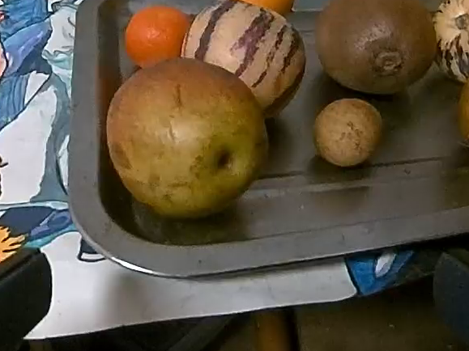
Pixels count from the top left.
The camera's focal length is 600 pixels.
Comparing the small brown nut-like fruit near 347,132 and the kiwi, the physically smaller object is the small brown nut-like fruit.
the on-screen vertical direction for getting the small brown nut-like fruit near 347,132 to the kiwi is up
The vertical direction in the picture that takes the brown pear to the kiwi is up.
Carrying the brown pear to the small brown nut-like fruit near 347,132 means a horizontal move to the right in the frame.
